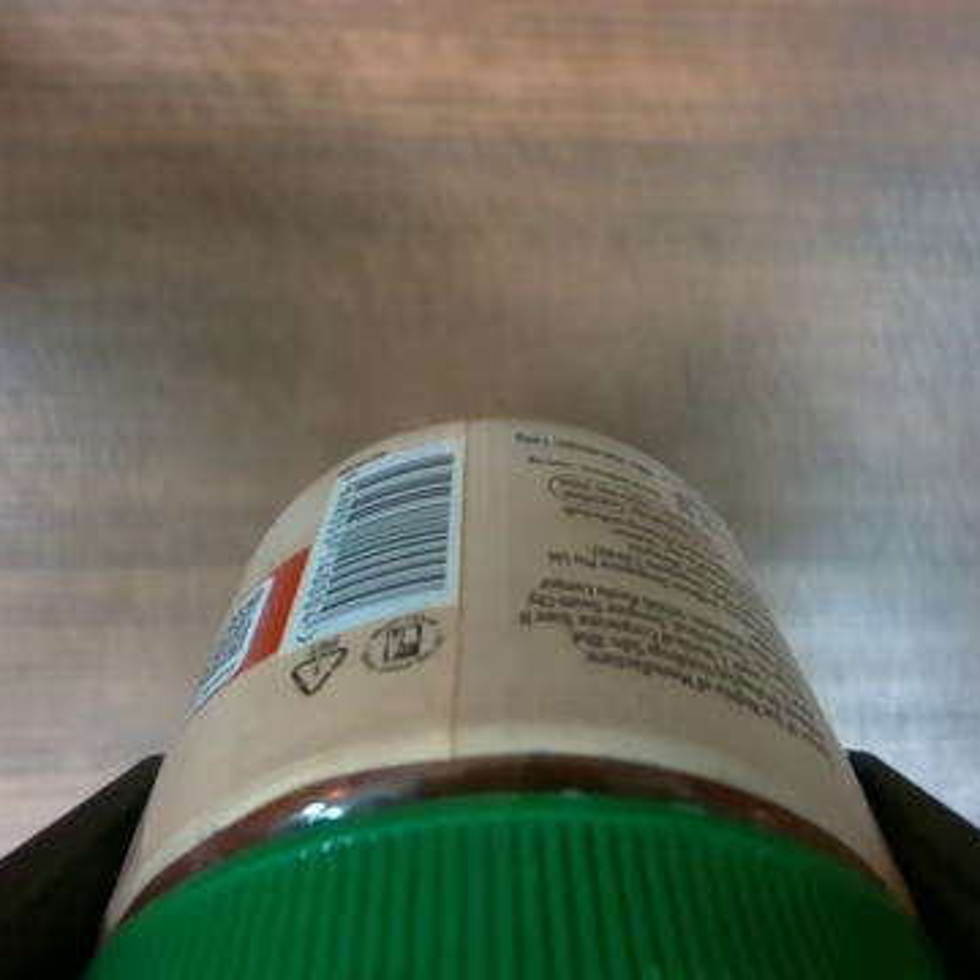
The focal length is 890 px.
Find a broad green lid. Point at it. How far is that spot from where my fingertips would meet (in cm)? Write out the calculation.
Where the fingertips would meet: pixel (506, 804), depth ≈ 9.5 cm
Broad green lid: pixel (472, 886), depth ≈ 5.3 cm
Forward = object depth − fingertip depth = 5.3 − 9.5 = -4.2 cm
Right of the fingertips ≈ -0.2 cm
Down from the fingertips ≈ -1.0 cm
Straight-line distance = √(forward² + right² + down²) = √((-4.2)² + (-0.2)² + (-1.0)²) = 4.3 cm
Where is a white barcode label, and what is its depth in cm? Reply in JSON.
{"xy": [382, 573], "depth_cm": 8.1}
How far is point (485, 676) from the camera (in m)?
0.07
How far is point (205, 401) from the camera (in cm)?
16.4
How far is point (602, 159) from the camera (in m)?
0.16
